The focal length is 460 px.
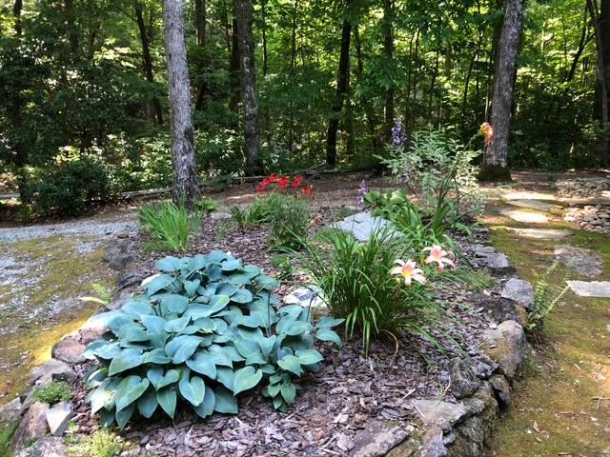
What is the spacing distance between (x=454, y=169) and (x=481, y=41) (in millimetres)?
8489

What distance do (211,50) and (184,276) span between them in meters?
9.27

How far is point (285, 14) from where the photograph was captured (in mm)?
9812

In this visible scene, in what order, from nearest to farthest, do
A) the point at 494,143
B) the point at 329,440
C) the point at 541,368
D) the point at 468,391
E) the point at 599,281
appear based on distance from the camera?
the point at 329,440 < the point at 468,391 < the point at 541,368 < the point at 599,281 < the point at 494,143

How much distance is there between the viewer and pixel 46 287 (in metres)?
3.99

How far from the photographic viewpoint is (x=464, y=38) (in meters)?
10.4

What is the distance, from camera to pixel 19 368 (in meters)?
2.83

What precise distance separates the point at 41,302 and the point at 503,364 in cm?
341

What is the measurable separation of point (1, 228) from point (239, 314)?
22.1 feet

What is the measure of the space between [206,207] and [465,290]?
3194 millimetres

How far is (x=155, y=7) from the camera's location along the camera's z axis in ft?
43.3

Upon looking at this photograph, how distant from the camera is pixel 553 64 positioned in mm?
11500

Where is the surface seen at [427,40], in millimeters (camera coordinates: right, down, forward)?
(1756, -2698, 6645)

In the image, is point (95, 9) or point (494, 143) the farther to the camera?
point (95, 9)

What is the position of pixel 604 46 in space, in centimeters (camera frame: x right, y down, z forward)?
(535, -326, 827)

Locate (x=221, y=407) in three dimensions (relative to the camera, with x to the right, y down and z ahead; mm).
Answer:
(-310, 667, 1721)

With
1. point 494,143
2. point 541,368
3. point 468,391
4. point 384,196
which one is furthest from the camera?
point 494,143

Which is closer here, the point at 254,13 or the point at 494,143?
the point at 494,143

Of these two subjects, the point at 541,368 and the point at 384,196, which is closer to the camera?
the point at 541,368

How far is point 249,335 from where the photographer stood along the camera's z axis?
2.02m

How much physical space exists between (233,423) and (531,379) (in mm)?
1485

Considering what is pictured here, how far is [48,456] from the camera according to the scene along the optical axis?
1.59 meters

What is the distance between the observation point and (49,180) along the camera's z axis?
7430 mm
